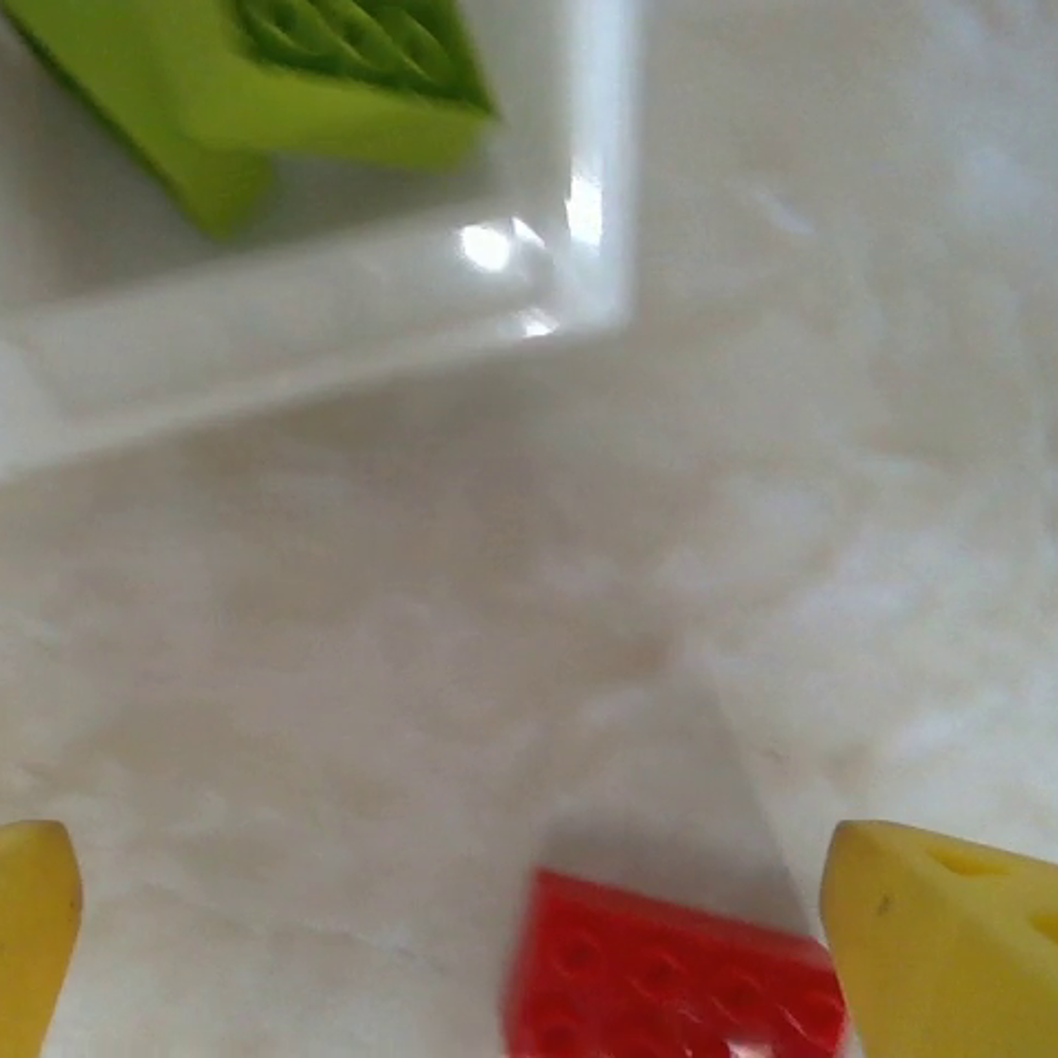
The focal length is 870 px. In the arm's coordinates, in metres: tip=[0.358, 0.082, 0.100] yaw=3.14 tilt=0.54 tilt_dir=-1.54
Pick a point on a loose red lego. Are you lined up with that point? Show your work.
Loose red lego: pixel (668, 984)
Spot straight below the gripper: (458, 739)
Gap right in the image ≈ 0.039 m
Gap up in the image ≈ -0.043 m
Image right, in the arm's axes = (cos(yaw), sin(yaw)) = (cos(3.14), sin(3.14)) = (-1.000, 0.002)
Image up, in the arm's axes = (-sin(yaw), cos(yaw)) = (-0.002, -1.000)
Move = gap right · image right + gap up · image up = 0.039 · (-1.000, 0.002) + (-0.043) · (-0.002, -1.000) = (-0.039, 0.043) m
Target = tip + move = (0.358, 0.082) + (-0.039, 0.043) = (0.319, 0.125) m
Distance to move = √((-0.039)² + 0.043²) = 0.058 m
Lined up (within 0.02 m)? 0.058 ≥ 0.02, so no
